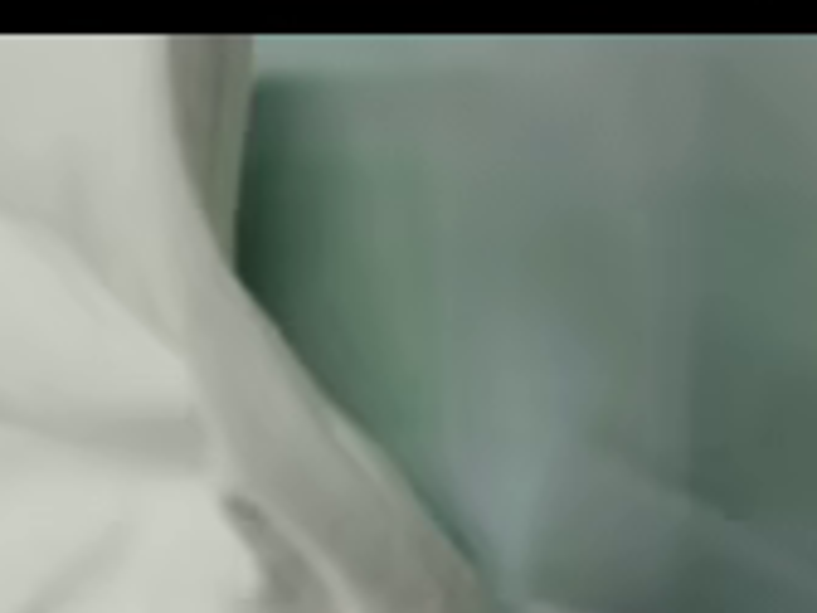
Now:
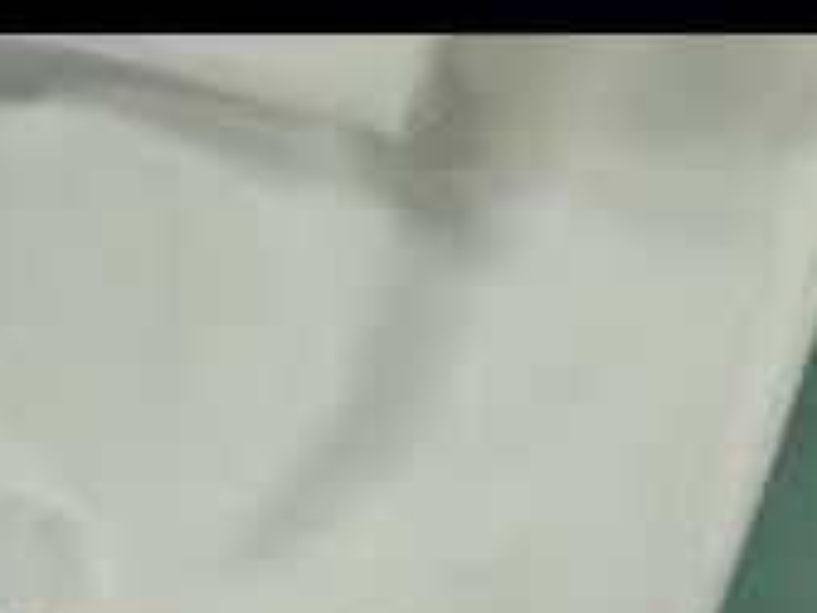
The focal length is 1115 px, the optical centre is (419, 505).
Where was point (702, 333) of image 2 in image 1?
out of view
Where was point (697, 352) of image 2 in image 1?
out of view
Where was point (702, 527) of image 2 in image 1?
out of view
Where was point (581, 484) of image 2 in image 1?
out of view
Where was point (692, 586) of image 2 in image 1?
out of view
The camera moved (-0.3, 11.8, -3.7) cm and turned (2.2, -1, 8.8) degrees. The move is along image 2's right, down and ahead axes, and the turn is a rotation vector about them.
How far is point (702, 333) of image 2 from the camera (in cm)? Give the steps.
Match in image 1: out of view, so can't triangulate
Depth by eye ~ 22.4 cm
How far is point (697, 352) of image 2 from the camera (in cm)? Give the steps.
Match in image 1: out of view, so can't triangulate
Depth by eye ~ 22.6 cm
